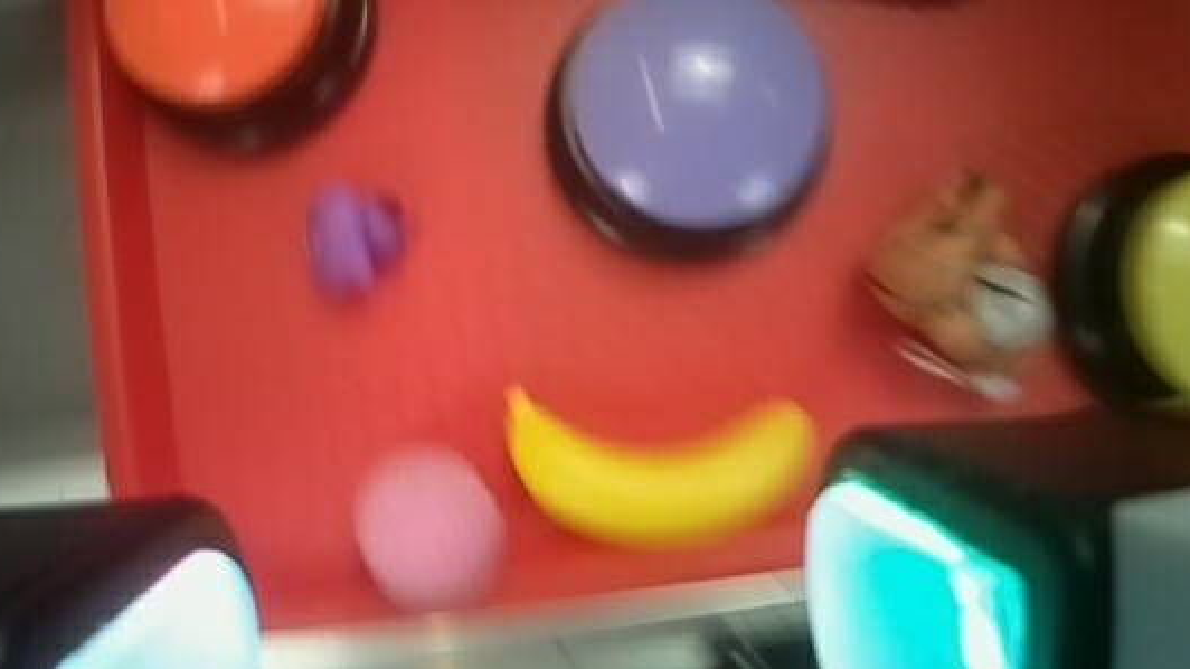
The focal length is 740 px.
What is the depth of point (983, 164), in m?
0.231
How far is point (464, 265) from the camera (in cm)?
23.6
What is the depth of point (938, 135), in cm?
23.2
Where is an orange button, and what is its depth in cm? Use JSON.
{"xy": [213, 1], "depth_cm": 21.7}
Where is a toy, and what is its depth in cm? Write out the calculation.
Pixel: (949, 274)
Opposite edges: (920, 201), (1004, 396)
Apparent span = √((1004 − 920)² + (396 − 201)²) = 212 px
Real span ≈ 6.3 cm
Distance = focal length × real span ÷ apparent span = 740 × 6.3 ÷ 212 = 22.0 cm
